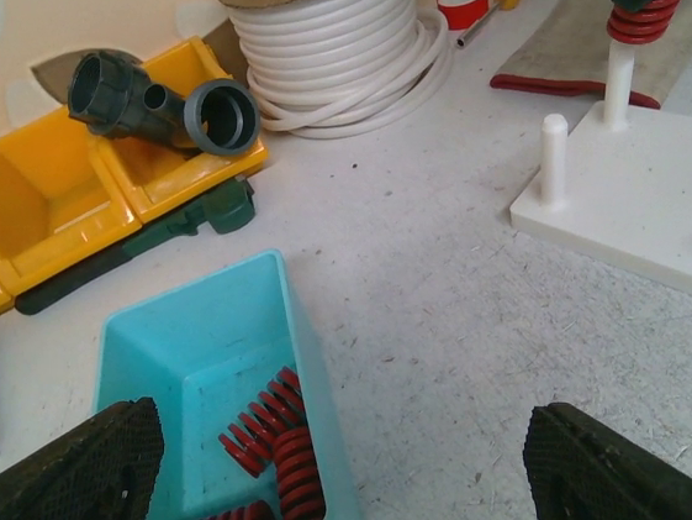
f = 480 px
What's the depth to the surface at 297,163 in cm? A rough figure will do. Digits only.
43
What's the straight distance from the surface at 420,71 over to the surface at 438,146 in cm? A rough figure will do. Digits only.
8
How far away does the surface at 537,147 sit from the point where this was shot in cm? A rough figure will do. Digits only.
35
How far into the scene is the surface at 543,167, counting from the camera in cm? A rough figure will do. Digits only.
27
